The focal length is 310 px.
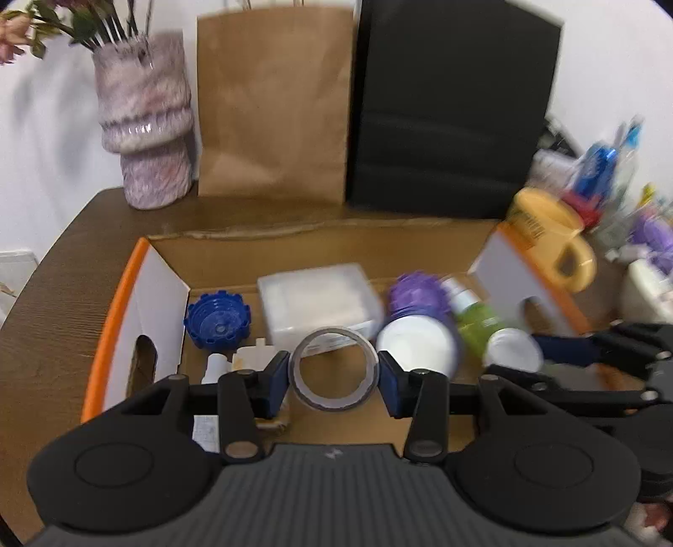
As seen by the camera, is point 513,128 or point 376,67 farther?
point 513,128

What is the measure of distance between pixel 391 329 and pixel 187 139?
383 millimetres

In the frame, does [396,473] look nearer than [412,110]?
Yes

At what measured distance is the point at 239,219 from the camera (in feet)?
1.22

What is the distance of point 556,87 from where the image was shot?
1.214 ft

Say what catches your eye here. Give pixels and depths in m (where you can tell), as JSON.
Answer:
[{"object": "cardboard box", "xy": [295, 252], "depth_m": 0.263}, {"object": "tape ring", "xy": [333, 375]}]

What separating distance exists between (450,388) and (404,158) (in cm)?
32.7

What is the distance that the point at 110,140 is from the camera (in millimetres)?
290

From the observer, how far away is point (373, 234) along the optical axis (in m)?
0.26

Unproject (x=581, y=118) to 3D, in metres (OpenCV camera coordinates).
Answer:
(0.476, -0.315, 0.403)

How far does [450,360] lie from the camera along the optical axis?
22.2cm

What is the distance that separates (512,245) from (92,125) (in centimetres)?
63.9

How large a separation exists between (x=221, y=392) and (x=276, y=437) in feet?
0.41

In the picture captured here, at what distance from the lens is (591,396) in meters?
0.10

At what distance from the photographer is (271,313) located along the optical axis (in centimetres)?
21.7

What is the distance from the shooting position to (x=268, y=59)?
0.31 meters

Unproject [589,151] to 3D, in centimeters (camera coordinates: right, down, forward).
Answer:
(52.3, -26.6, 44.6)

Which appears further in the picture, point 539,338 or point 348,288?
point 348,288
